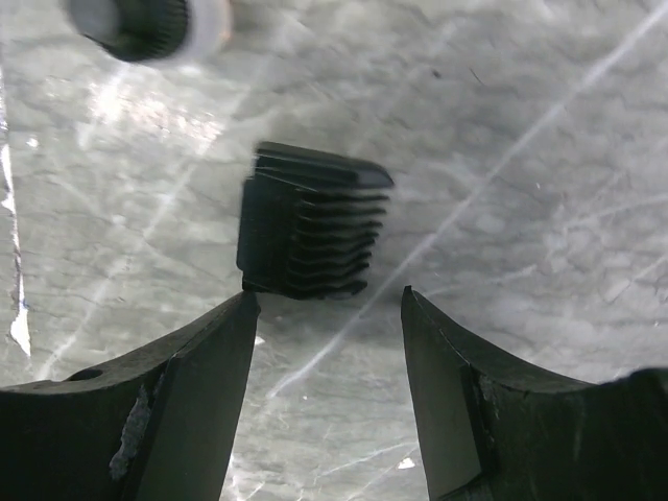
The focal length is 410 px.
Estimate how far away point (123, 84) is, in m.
0.11
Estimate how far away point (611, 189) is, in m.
0.13
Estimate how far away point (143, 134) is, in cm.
12.1
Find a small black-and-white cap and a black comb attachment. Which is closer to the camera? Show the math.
Small black-and-white cap: pixel (146, 23), depth ≈ 6.9 cm
Black comb attachment: pixel (311, 221), depth ≈ 12.1 cm
Compare the depths: 6.9 < 12.1
Closer: small black-and-white cap
